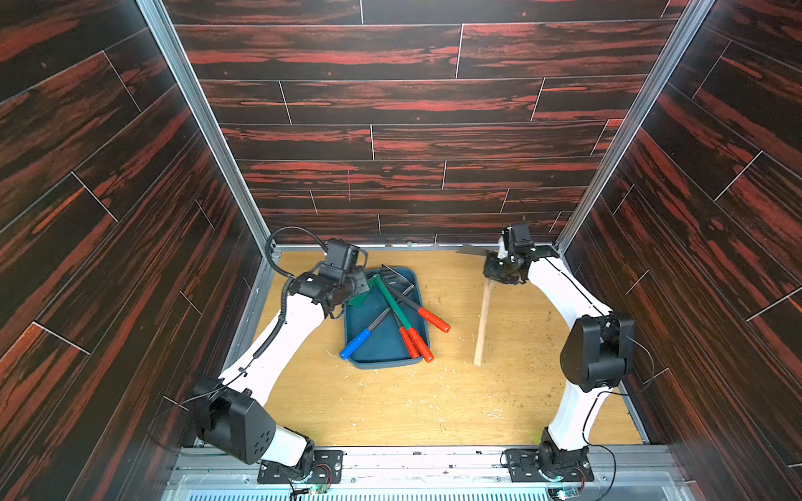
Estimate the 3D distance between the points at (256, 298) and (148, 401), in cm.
49.2
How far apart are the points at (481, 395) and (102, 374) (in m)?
0.854
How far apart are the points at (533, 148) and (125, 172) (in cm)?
102.7
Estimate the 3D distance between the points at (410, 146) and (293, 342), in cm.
69.1
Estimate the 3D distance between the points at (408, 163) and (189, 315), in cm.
75.8
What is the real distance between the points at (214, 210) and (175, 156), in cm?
18.6
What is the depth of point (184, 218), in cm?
78.7
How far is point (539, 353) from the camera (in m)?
0.945
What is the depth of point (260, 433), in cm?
43.8
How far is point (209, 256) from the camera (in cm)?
89.1
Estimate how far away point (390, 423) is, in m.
0.828
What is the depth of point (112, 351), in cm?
59.3
